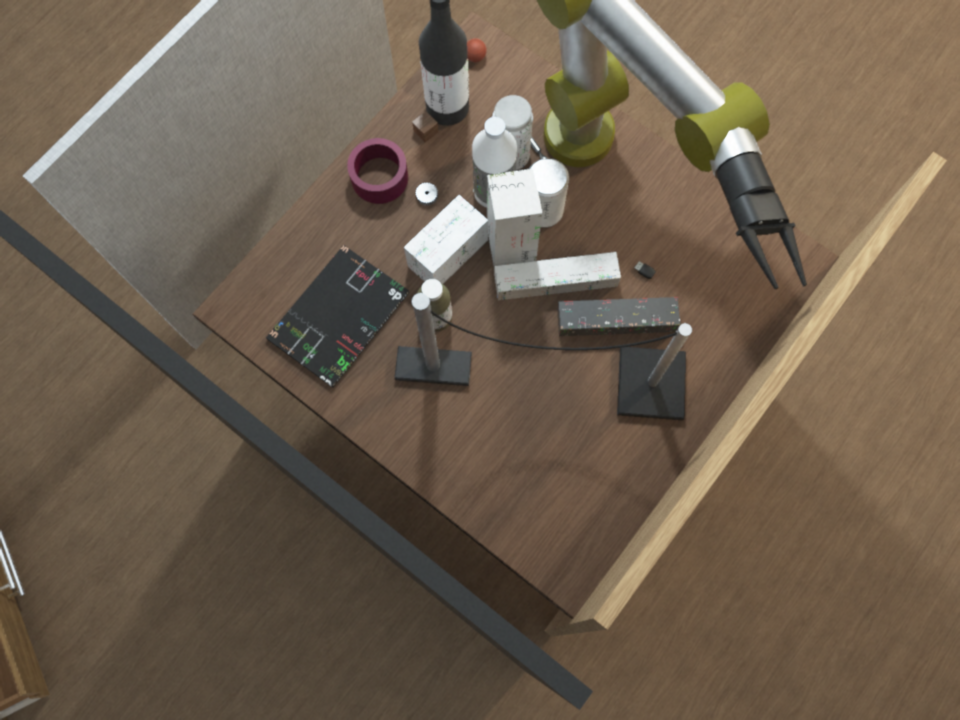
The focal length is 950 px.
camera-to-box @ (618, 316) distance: 1.51 m
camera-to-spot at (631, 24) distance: 1.31 m
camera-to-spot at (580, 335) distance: 1.54 m
